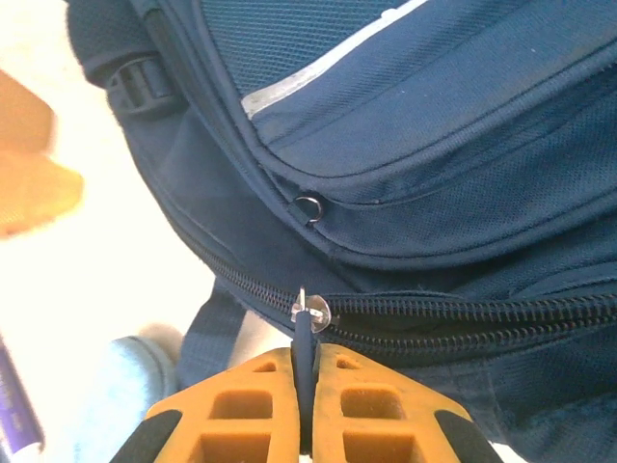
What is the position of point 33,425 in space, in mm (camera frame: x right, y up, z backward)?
(-195, -141, -270)

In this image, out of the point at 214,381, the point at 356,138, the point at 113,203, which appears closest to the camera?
the point at 214,381

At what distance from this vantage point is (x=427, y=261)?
13.0 centimetres

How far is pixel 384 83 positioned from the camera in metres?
0.121

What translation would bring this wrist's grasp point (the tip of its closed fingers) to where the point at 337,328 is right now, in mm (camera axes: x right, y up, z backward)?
(10, -1, -39)

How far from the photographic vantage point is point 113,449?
19.2 centimetres

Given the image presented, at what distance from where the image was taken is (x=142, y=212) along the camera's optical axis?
261 millimetres

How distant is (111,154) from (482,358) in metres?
0.281

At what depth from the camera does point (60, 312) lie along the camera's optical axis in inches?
11.15

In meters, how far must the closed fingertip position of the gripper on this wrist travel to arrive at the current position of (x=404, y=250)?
0.058

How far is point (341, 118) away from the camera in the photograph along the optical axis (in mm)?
128

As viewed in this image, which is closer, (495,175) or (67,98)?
(495,175)

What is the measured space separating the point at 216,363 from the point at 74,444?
0.291 ft

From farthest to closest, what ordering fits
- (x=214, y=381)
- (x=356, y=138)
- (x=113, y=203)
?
(x=113, y=203) → (x=356, y=138) → (x=214, y=381)

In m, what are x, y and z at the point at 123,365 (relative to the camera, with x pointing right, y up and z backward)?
(-0.099, -0.074, -0.205)

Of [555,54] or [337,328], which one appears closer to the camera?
[555,54]

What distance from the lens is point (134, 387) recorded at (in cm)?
19.7

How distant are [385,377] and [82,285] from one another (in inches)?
10.66

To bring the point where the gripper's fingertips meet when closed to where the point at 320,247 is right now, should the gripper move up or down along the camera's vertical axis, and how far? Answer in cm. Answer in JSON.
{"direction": "up", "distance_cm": 2.7}

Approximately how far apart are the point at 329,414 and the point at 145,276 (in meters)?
0.217

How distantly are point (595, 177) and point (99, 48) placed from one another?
228mm

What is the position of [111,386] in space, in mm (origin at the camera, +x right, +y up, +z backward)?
(-105, -84, -202)

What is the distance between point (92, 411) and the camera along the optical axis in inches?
7.97

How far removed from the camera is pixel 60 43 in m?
0.350

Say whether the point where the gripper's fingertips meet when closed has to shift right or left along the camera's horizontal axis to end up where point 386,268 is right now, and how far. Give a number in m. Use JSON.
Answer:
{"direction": "right", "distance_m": 0.028}

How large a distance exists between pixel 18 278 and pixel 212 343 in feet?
0.727

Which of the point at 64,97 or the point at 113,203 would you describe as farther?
the point at 64,97
